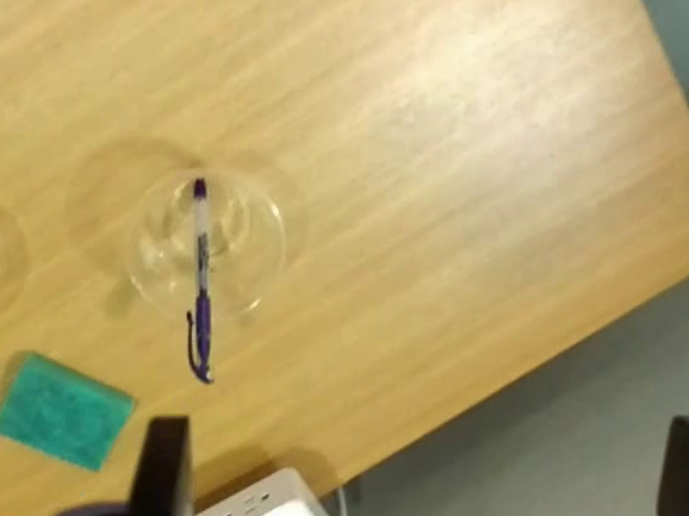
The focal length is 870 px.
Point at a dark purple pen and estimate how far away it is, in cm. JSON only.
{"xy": [197, 315], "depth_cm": 58.8}
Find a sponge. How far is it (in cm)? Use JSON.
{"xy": [64, 412], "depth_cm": 61.3}
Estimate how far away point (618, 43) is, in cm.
56.7
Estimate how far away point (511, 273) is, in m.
0.630
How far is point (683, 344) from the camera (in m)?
0.732
